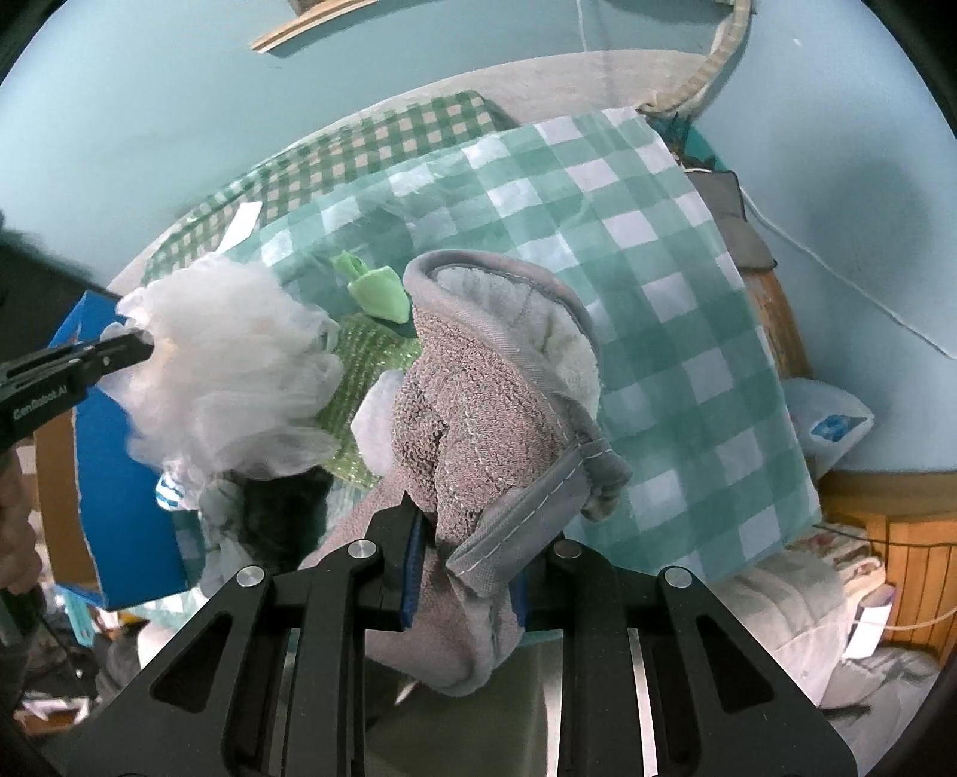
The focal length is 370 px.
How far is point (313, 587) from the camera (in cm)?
6.3
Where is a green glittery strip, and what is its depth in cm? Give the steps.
Location: (370, 349)
Endpoints: (335, 476), (384, 326)
Size in the image = sqrt((384 - 335)^2 + (476 - 326)^2) = 158 px
Actual size ≈ 10.9 cm
Distance from the camera = focal length * actual size / size in the image = 370 * 10.9 / 158 = 25.5 cm
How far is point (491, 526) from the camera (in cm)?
7.7
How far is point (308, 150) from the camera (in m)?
0.736
